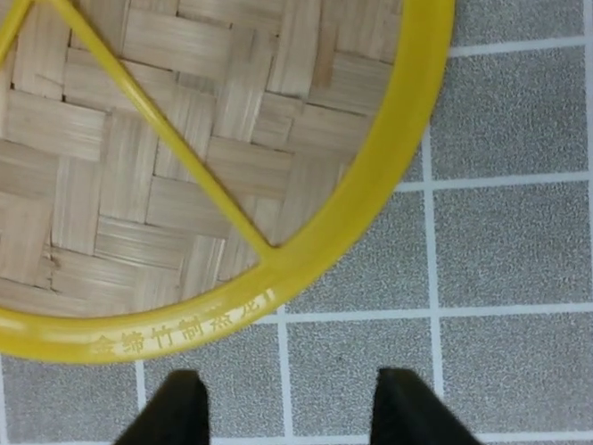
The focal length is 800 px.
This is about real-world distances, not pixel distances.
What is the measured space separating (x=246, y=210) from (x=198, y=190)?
0.048ft

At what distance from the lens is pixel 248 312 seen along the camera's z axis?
23.5 cm

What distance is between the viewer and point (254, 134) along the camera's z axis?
0.223 m

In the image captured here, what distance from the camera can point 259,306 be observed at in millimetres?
234

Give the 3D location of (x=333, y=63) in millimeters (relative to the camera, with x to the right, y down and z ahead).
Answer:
(10, -44, 222)

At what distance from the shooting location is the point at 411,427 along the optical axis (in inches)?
3.78

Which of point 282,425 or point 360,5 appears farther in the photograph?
point 282,425

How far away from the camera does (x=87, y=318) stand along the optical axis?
23.7 cm

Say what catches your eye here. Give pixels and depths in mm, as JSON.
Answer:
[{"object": "lid", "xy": [98, 140], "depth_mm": 223}]

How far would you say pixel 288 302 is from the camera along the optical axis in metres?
0.250

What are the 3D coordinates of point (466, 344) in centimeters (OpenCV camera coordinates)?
(5.2, 3.7, 24.7)

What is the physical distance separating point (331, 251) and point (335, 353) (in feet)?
0.124

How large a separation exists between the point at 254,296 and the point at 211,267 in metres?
0.015

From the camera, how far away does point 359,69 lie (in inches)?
8.79

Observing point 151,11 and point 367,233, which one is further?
point 367,233

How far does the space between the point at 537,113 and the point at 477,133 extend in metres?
0.018

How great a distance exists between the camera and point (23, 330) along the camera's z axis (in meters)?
0.240
